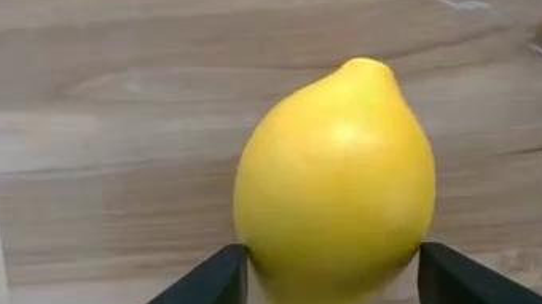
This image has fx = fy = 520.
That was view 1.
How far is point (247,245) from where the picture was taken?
114mm.
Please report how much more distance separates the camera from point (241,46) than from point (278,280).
27mm.
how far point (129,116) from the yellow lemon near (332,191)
65mm.
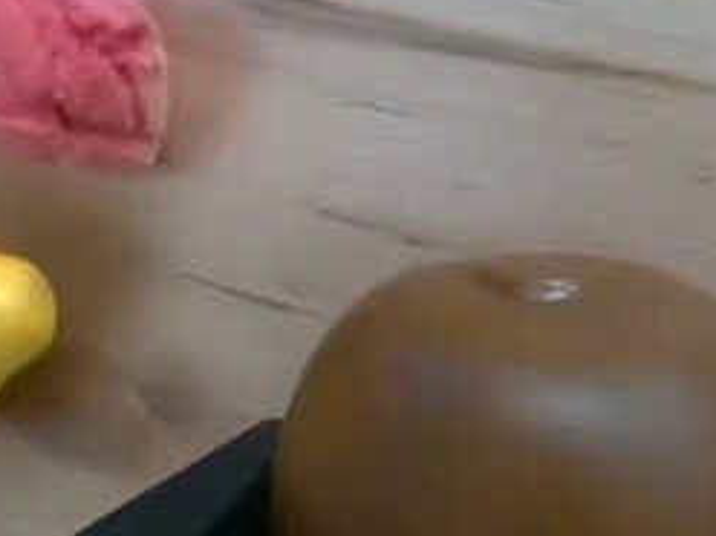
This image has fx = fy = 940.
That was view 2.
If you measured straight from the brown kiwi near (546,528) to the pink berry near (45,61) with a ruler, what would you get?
67mm.
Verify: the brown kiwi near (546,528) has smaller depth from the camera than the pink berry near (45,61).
Yes.
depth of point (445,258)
111mm.
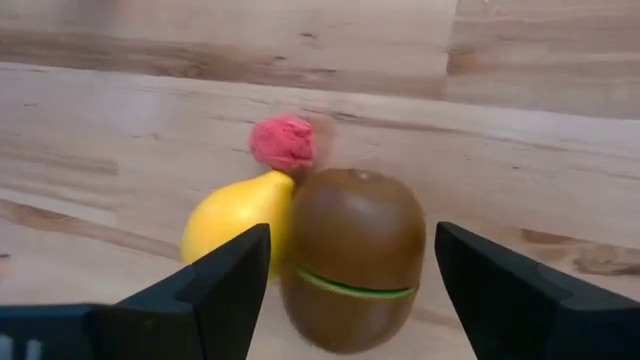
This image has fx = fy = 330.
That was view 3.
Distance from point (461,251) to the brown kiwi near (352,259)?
31mm.
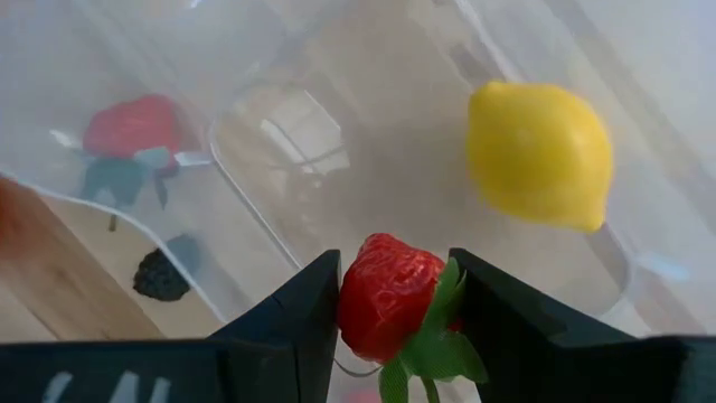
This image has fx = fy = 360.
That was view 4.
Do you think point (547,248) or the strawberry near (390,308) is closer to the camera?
The strawberry near (390,308).
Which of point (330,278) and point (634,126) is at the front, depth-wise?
Point (330,278).
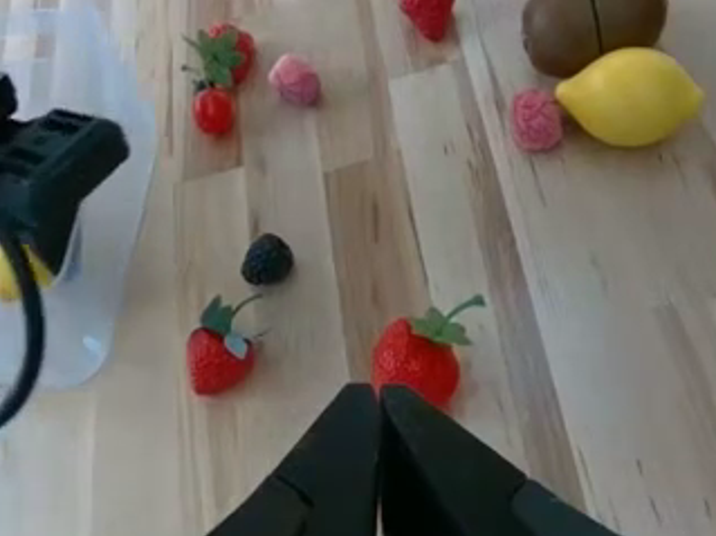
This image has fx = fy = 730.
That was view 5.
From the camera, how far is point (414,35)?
409mm.
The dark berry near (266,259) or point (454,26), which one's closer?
The dark berry near (266,259).
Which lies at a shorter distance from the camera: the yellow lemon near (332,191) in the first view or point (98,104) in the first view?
The yellow lemon near (332,191) in the first view.
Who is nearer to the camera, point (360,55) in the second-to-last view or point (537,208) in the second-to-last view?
Point (537,208) in the second-to-last view.
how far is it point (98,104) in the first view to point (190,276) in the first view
69mm.
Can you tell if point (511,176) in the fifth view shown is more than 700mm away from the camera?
No.
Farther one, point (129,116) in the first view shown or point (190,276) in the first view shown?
Point (129,116) in the first view shown.
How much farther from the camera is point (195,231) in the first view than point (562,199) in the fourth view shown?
24mm.
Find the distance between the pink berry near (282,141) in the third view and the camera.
126mm.
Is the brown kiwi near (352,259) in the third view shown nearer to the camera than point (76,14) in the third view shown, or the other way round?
The brown kiwi near (352,259) in the third view shown.
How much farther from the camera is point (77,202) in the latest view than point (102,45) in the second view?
185mm.
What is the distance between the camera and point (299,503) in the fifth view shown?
66mm.
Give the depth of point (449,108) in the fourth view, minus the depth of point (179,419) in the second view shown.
26mm.
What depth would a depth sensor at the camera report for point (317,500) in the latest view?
67mm.
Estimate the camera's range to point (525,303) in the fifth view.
321mm.
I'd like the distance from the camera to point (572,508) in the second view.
68mm.
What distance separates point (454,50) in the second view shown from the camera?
107mm.
